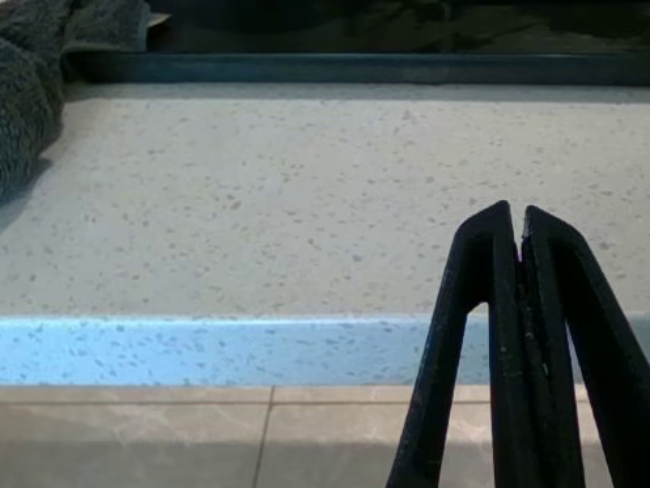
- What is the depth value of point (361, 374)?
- 0.332 m
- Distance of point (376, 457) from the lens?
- 1.383 m
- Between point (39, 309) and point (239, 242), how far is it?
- 0.080 m
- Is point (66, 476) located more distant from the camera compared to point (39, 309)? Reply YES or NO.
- YES
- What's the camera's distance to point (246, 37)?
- 0.476 m
